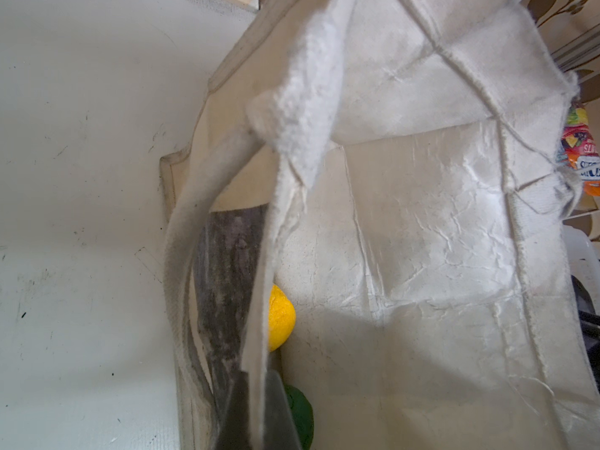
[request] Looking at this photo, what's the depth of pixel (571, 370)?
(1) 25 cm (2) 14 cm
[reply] (1)
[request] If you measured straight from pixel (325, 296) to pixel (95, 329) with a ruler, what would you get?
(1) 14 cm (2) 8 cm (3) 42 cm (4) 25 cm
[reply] (4)
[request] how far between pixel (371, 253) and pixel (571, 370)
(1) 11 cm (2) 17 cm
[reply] (2)
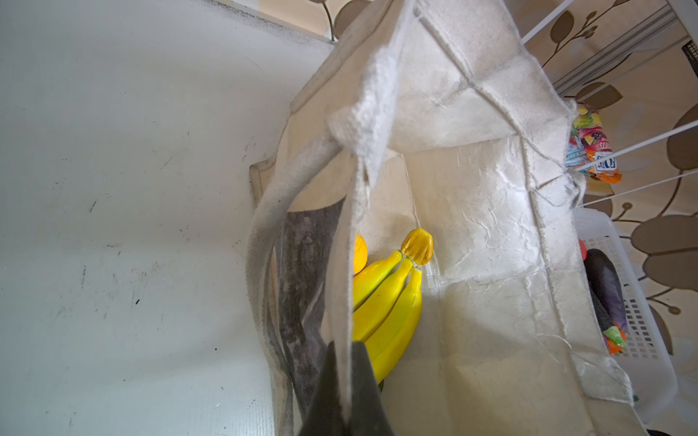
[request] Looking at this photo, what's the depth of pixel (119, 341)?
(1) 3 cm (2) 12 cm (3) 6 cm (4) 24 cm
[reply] (4)
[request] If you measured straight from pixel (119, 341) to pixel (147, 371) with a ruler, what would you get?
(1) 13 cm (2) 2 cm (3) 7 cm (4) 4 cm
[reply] (4)
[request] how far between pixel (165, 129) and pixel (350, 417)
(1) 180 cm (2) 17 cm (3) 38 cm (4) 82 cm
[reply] (3)
